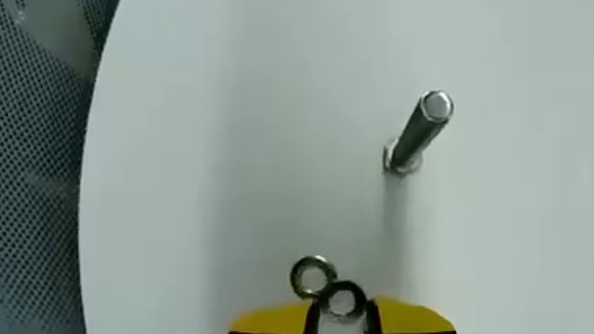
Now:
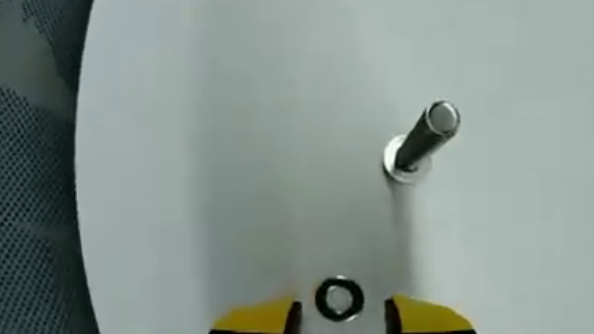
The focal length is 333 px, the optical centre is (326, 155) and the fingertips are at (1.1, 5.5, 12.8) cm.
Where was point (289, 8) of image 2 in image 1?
out of view
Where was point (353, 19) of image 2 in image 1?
[377, 15]
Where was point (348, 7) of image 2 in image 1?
[374, 3]
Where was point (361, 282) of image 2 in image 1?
[341, 268]
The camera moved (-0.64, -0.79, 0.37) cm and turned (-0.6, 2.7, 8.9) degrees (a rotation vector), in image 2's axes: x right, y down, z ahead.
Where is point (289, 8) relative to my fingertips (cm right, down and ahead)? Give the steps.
Match in image 1: out of view, so can't triangulate
Depth by eye ≈ 15.5 cm
Right of the camera ≈ -1.9 cm
Down from the camera ≈ -7.4 cm
Offset = (right, down, depth) − fingertips = (-1.9, -7.4, 15.5) − (1.1, 5.5, 12.8) = (-3.0, -12.9, 2.7) cm
Is that point where the fingertips would close? no
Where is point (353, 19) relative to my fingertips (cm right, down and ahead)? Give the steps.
Match in image 1: (377, 15)
Lens distortion: small
Corrected for the turn = (377, 15) rotated by (0.6, -2.7, -8.9) degrees = (339, 7)
Parallax in x = 339 − 353 = -14 px
Pixels from centre = 339 − 326 = 13 px
Depth = (focal length × move right − pixels from centre × move ahead) / parallax = (333 × (-0.64) − 13 × 0.37) / (-14) = (-213.12 − 4.81) / (-14) = -217.93 / (-14) = 15.6 cm
Right of the camera ≈ 1.3 cm
Down from the camera ≈ -6.8 cm
Offset = (right, down, depth) − fingertips = (1.3, -6.8, 15.6) − (1.1, 5.5, 12.8) = (0.2, -12.3, 2.8) cm
Is that point where the fingertips would close? no
